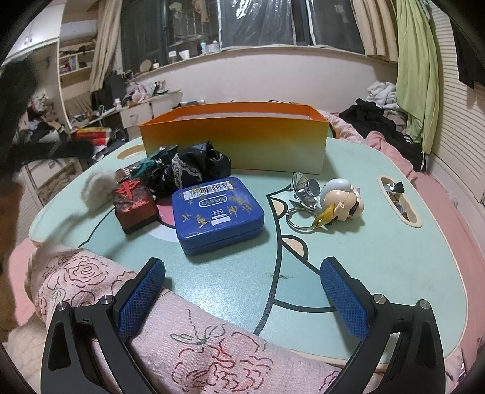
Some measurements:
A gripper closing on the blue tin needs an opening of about 64 mm.
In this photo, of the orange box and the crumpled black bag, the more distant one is the orange box.
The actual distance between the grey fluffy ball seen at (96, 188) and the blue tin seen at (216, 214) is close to 159 mm.
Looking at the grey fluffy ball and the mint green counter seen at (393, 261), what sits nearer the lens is the mint green counter.
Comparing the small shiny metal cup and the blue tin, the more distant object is the small shiny metal cup.
